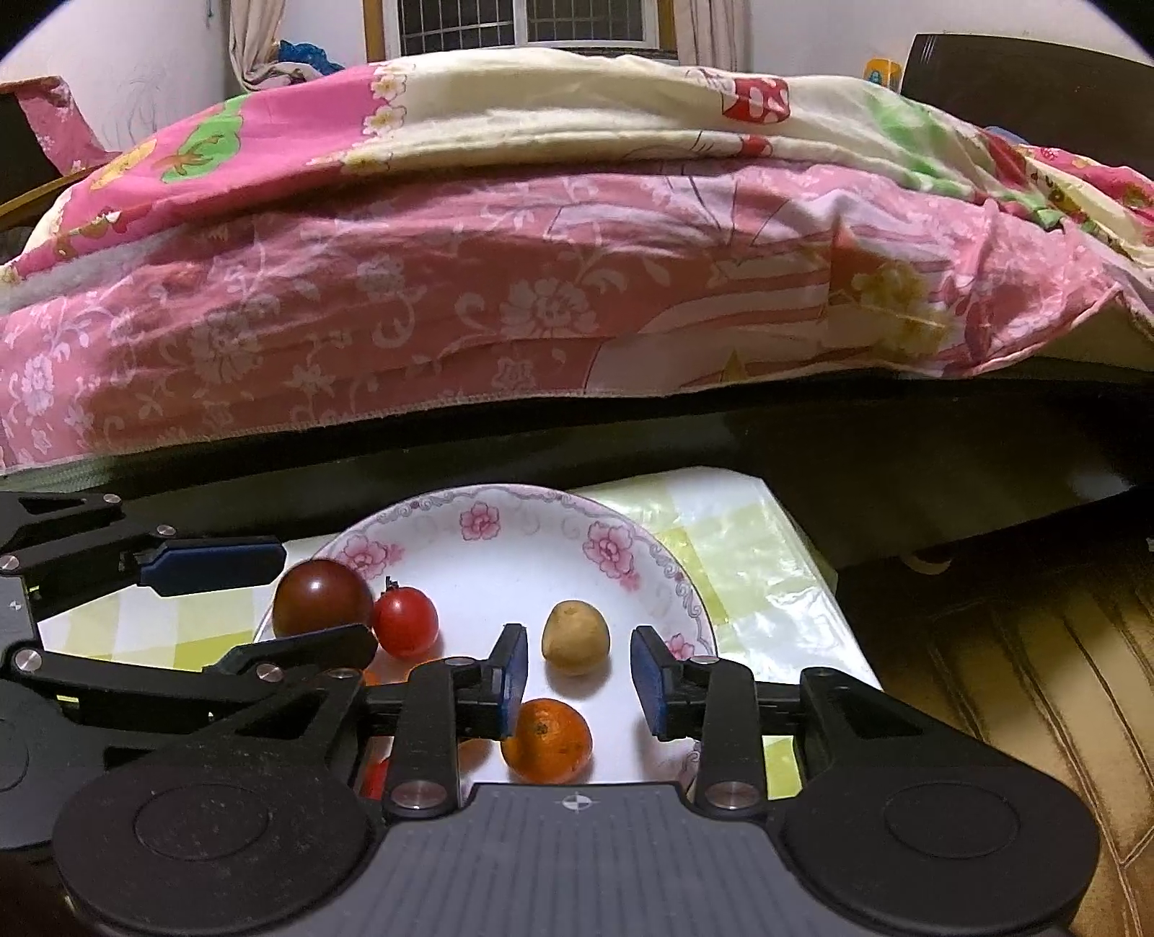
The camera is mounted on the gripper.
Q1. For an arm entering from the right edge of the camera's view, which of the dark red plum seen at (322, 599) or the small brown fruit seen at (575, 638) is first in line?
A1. the small brown fruit

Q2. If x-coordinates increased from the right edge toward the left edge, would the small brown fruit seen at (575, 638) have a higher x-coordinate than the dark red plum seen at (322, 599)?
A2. no

